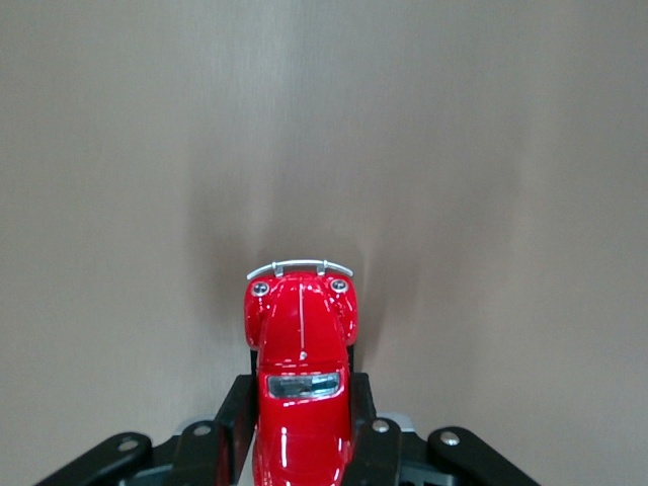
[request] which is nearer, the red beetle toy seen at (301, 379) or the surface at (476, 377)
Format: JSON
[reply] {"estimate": "red beetle toy seen at (301, 379)"}
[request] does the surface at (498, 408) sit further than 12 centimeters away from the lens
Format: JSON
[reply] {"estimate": true}
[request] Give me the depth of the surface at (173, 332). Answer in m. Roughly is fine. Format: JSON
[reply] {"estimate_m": 0.17}
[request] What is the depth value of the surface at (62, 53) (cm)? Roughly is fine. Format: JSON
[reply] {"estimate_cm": 15}
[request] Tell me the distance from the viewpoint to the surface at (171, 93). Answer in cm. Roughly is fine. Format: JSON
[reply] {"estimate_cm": 16}
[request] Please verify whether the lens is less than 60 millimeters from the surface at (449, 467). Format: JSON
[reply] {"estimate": false}
